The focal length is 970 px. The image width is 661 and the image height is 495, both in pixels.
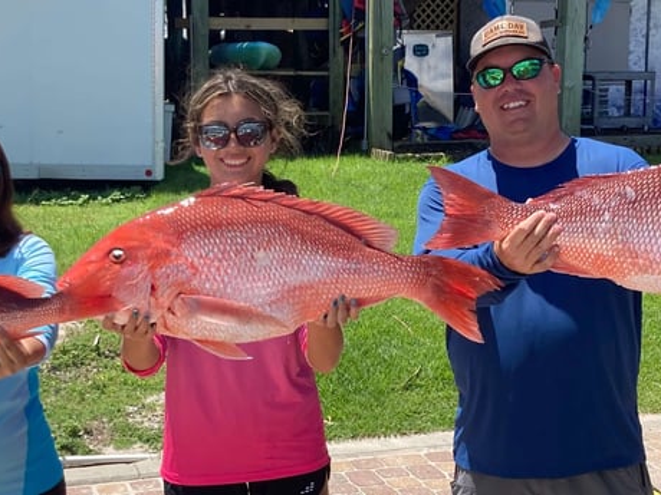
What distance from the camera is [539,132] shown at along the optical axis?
2.85m

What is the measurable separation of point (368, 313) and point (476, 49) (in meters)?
4.47

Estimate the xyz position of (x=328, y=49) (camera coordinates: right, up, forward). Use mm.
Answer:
(-34, 3081, 15141)

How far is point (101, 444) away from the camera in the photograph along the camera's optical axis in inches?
211

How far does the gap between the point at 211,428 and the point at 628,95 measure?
16347 millimetres

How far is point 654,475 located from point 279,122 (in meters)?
3.28

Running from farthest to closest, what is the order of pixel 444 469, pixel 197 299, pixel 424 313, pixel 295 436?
pixel 424 313
pixel 444 469
pixel 295 436
pixel 197 299

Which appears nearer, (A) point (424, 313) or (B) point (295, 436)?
(B) point (295, 436)

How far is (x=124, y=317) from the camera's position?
7.76 ft

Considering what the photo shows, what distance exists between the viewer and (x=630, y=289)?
2639 millimetres

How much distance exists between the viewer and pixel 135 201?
1053 centimetres

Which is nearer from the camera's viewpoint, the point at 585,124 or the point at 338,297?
the point at 338,297

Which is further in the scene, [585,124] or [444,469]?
[585,124]

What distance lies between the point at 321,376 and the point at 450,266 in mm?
3802

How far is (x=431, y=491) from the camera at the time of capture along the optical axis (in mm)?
4936

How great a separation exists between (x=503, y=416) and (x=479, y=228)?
594 mm

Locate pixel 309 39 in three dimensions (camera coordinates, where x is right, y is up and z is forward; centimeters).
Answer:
(-33, 331, 1550)

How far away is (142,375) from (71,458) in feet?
8.22

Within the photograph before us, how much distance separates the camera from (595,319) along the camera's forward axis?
9.02 ft

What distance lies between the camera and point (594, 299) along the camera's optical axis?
275 centimetres

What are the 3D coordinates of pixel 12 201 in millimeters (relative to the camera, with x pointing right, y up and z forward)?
(-990, 143, 3026)

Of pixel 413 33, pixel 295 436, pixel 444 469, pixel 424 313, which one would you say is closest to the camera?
pixel 295 436

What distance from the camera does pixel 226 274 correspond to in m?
2.40
